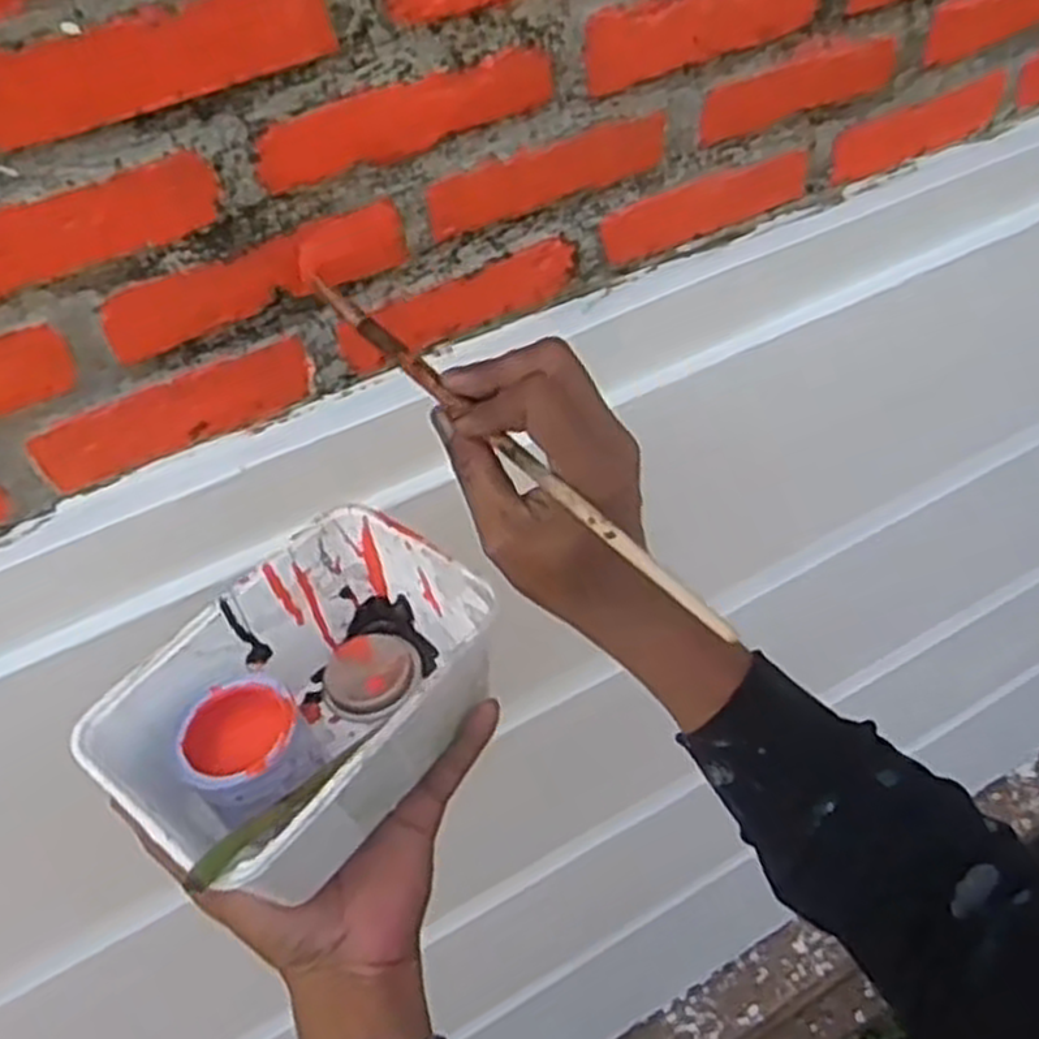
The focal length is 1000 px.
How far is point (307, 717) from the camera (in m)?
0.431
